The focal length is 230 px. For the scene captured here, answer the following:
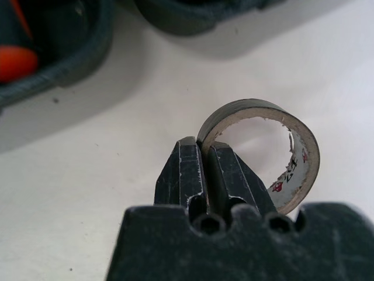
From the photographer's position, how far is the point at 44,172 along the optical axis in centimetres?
11.6

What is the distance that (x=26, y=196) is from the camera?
0.114 metres

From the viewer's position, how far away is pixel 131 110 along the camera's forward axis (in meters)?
0.122

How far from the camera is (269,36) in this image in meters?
0.140

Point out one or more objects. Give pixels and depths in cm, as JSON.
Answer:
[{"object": "roll", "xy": [257, 111], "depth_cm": 9.1}, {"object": "tabletop", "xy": [117, 176], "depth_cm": 12.2}]

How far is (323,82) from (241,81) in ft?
0.189

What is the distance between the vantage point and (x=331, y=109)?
14.7 centimetres

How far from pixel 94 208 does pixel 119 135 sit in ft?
0.134

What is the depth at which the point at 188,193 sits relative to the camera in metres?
0.064

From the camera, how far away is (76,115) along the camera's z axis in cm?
11.8

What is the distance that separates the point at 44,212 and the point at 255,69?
0.460 feet

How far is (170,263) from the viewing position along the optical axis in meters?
0.047

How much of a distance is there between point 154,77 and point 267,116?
0.210 ft

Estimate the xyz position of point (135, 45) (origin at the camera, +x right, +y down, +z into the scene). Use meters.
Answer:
(-0.026, -0.050, 0.123)

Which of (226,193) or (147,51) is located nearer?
(226,193)

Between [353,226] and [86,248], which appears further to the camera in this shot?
[86,248]

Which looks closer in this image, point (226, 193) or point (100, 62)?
point (226, 193)

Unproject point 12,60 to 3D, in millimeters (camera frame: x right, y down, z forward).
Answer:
(-69, -32, 92)
